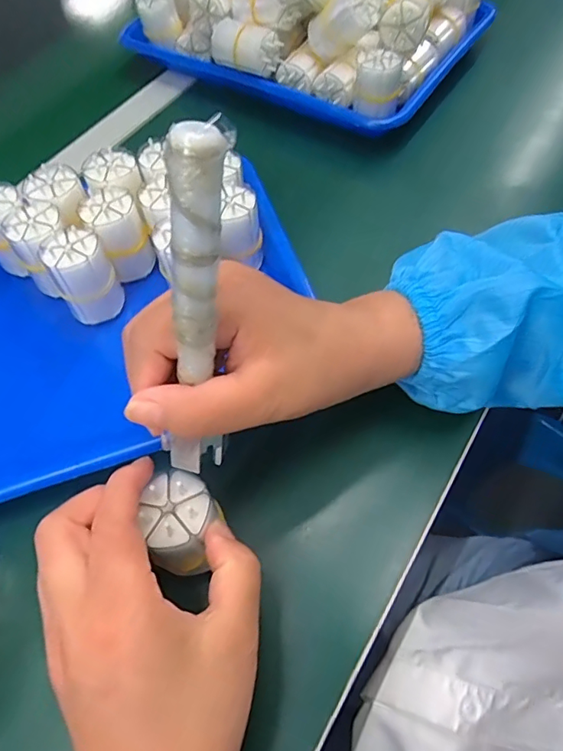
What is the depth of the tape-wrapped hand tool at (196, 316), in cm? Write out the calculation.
Edges: (196, 120), (196, 473)
True size across the line of sight: about 13.6 cm
Size in the image = 473 - 120 = 353 px
Focal length: about 510 px
Distance = focal length * true size / size in the image = 510 * 13.6 / 353 = 19.6 cm
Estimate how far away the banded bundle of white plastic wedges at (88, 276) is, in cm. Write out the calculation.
Edges: (59, 231), (108, 321)
True size across the line of sight: about 7.0 cm
Size in the image = sqrt((108 - 59)^2 + (321 - 231)^2) = 102 px
Distance = focal length * true size / size in the image = 510 * 7.0 / 102 = 35.0 cm
